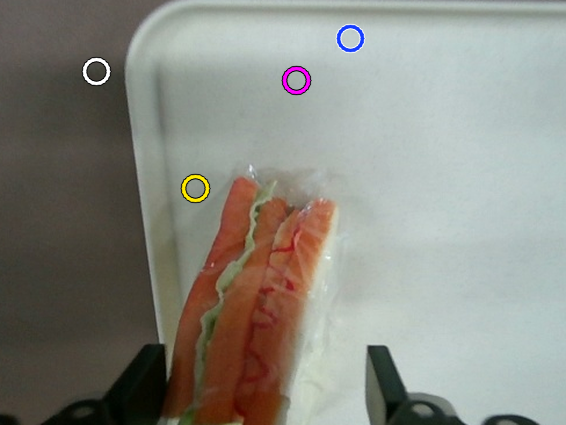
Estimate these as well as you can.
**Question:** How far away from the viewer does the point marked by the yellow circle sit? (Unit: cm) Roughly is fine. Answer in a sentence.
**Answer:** I'd estimate 22 centimeters.

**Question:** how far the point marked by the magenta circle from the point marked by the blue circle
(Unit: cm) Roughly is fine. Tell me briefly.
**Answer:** About 3 centimeters apart.

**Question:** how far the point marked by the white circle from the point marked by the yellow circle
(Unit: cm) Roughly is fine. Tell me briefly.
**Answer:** Somewhere around 7 centimeters.

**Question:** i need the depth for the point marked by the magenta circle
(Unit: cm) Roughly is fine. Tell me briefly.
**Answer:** Depth: 20 centimeters.

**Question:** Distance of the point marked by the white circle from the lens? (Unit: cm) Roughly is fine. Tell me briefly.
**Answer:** Looks like 21 centimeters.

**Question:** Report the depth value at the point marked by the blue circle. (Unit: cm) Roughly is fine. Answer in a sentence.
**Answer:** It's 20 centimeters away.

